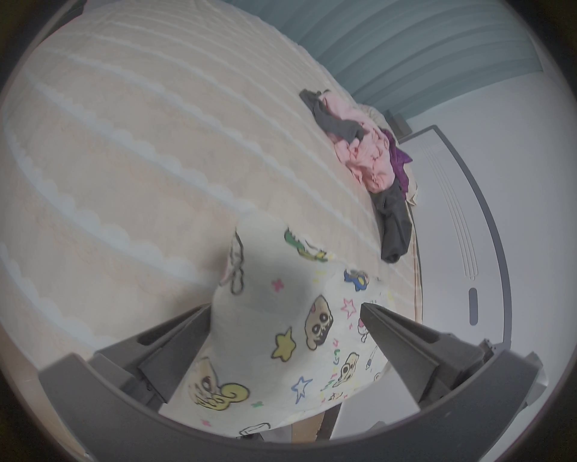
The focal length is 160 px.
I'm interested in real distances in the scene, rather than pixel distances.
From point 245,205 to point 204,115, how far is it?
0.121 m

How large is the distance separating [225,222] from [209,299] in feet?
0.226

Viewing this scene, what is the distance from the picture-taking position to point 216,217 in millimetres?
134

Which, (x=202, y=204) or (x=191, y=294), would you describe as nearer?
(x=191, y=294)

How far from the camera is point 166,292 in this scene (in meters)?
0.094

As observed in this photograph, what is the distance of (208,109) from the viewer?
14.7cm

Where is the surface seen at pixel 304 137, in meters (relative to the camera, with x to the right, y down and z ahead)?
(0.030, -0.171, 0.257)

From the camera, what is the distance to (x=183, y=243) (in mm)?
111

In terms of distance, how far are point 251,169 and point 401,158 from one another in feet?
1.601

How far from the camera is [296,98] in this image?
11.31 inches

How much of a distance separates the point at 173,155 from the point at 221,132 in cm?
6.3

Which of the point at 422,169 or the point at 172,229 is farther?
the point at 422,169

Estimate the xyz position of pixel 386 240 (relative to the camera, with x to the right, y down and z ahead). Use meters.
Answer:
(0.244, 0.023, 0.345)

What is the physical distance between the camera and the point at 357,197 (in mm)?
336

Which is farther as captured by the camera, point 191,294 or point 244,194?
point 244,194

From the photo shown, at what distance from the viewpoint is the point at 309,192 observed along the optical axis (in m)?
0.226

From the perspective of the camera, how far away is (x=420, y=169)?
79.4 cm

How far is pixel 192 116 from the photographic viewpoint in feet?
0.437

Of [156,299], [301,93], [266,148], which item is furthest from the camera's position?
[301,93]

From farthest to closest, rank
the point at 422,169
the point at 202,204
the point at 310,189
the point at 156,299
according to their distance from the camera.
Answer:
the point at 422,169 → the point at 310,189 → the point at 202,204 → the point at 156,299

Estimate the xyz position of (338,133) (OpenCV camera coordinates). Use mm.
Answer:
(115, -223, 312)

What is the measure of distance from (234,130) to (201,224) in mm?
126

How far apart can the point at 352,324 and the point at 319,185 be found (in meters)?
0.206
